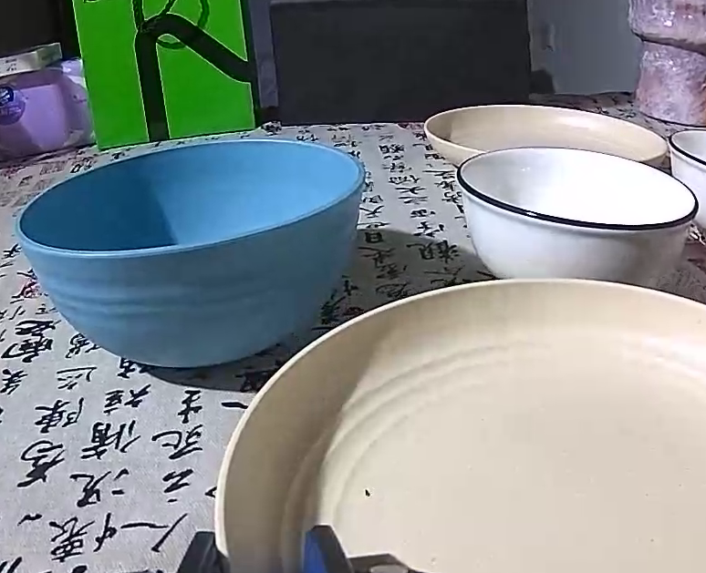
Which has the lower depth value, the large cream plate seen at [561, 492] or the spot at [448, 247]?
The large cream plate seen at [561, 492].

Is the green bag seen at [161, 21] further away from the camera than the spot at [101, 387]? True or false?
True.

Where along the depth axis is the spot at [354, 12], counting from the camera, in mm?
649 mm.

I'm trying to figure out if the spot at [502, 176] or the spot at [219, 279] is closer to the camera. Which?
The spot at [219, 279].

